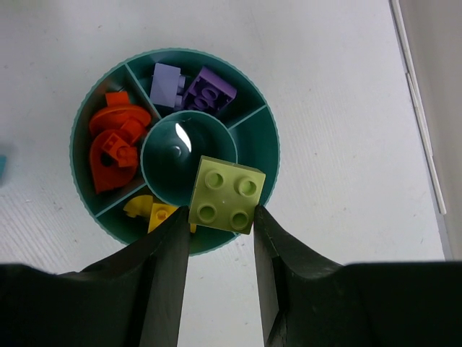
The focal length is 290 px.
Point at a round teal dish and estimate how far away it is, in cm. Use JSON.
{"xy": [241, 135], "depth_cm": 26.9}
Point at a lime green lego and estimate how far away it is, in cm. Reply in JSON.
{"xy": [228, 188], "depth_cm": 13.6}
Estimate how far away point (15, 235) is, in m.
0.26
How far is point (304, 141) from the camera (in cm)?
33.8
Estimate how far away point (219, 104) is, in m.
0.23
